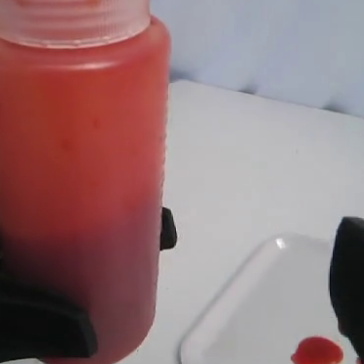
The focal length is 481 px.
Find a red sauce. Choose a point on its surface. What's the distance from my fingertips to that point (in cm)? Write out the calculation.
Where the fingertips would meet: at (132, 277), depth ≈ 12.0 cm
Red sauce: at (317, 354), depth ≈ 39.6 cm
Forward = object depth − fingertip depth = 39.6 − 12.0 = 27.6 cm
Right of the fingertips ≈ 15.4 cm
Down from the fingertips ≈ 13.9 cm
Total distance = √(forward² + right² + down²) = √(27.6² + 15.4² + 13.9²) = 34.5 cm
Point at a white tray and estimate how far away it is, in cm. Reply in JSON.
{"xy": [248, 328], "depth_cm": 43.8}
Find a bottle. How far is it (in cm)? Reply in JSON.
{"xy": [72, 171], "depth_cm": 15.5}
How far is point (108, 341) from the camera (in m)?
0.193
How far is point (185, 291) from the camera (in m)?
0.501
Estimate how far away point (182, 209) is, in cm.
64.2
